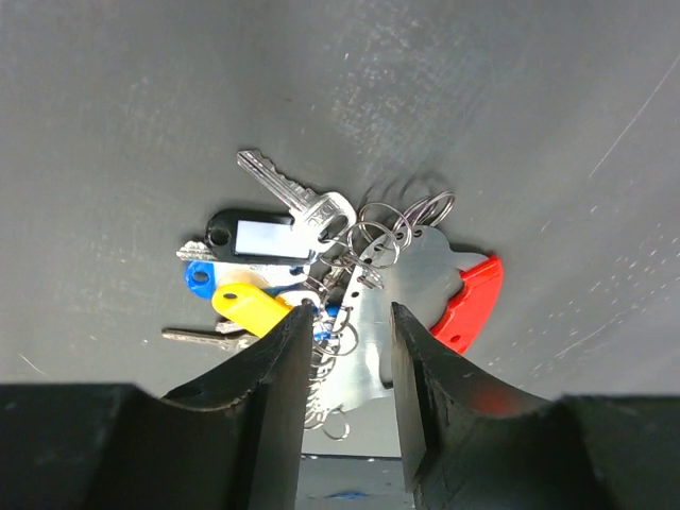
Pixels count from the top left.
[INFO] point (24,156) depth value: 0.13 m
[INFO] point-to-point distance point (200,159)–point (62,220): 0.05 m
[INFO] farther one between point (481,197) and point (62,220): Point (481,197)
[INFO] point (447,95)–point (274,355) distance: 0.10 m
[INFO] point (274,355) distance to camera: 0.09 m
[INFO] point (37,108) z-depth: 0.12 m
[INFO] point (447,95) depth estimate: 0.14 m
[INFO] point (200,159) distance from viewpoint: 0.14 m
